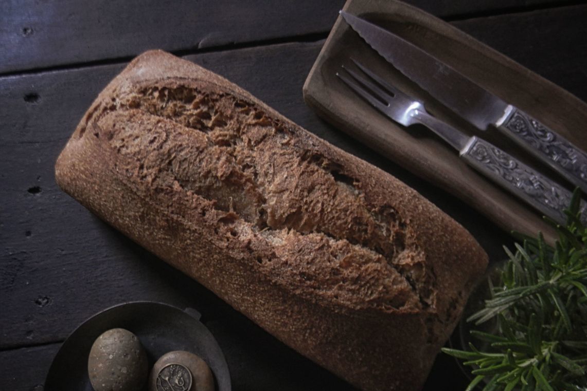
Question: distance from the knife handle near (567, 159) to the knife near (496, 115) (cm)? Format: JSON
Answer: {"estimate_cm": 5.3}

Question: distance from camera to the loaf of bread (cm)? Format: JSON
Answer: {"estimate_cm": 41.6}

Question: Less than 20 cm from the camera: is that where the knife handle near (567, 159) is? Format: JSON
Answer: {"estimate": false}

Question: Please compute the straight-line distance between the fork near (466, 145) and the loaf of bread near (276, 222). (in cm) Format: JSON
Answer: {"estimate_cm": 13.7}

